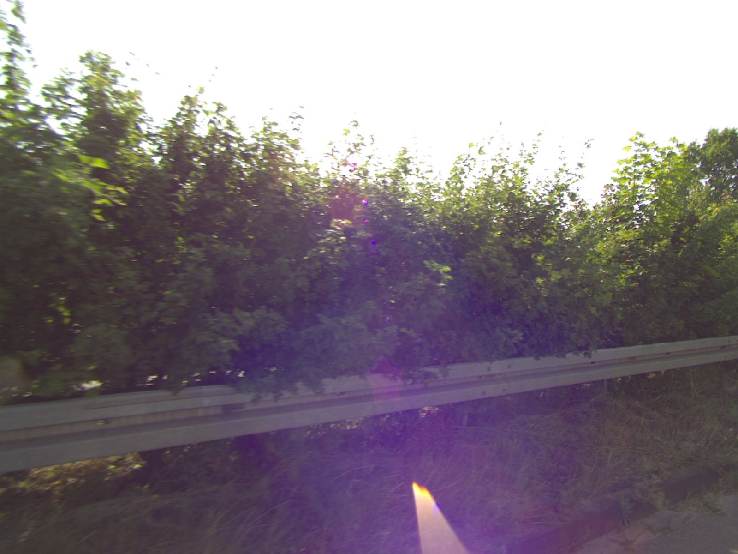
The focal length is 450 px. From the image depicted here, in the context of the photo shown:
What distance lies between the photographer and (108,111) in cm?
233

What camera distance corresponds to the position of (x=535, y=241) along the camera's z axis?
13.1ft

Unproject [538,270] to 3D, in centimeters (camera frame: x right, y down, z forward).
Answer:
(135, -5, 357)

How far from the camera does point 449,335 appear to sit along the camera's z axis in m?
3.16

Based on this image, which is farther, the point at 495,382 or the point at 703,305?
the point at 703,305

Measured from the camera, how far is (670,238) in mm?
5579

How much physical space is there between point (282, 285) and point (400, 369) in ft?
2.99

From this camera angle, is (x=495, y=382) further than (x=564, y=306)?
No

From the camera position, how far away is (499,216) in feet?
12.4

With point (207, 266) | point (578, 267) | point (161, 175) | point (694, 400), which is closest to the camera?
point (207, 266)

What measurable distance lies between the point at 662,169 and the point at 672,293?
1738mm

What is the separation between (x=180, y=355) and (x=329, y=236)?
95cm

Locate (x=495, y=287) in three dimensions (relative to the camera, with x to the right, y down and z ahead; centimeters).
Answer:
(96, 8, 341)

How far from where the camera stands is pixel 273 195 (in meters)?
2.83

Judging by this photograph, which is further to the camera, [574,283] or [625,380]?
[625,380]

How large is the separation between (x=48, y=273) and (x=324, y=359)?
136cm

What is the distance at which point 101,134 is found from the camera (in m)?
2.34

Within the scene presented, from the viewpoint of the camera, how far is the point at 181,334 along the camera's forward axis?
2194 mm

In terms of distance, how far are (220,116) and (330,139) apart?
750 mm

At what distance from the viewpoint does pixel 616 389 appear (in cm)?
504

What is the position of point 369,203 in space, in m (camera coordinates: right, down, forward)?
(0.00, -0.45, 2.89)

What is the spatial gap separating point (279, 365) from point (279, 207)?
0.89 meters

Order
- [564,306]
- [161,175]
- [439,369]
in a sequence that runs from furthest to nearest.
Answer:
[564,306], [439,369], [161,175]
